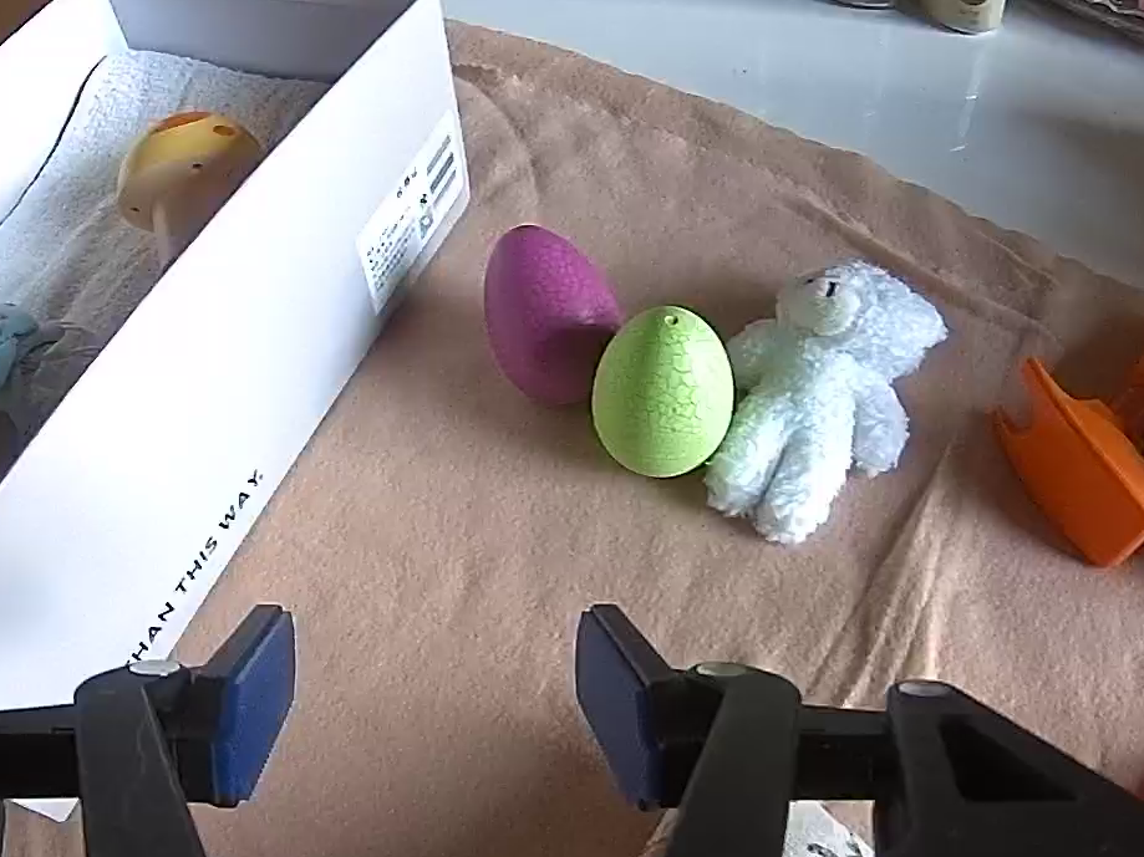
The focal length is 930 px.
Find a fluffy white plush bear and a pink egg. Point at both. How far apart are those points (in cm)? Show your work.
Fluffy white plush bear: pixel (817, 371), depth ≈ 31.5 cm
Pink egg: pixel (548, 304), depth ≈ 32.8 cm
Offset in the image plane ≈ 10.0 cm
Depth offset = 32.8 - 31.5 = 1.3 cm
Straight-line distance = √(offset in the image plane² + depth offset²) = √(10.0² + 1.3²) = 10.1 cm
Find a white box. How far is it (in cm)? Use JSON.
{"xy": [91, 556], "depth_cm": 25.8}
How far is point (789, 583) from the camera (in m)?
0.30
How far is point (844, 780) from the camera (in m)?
0.08
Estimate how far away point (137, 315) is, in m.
0.26
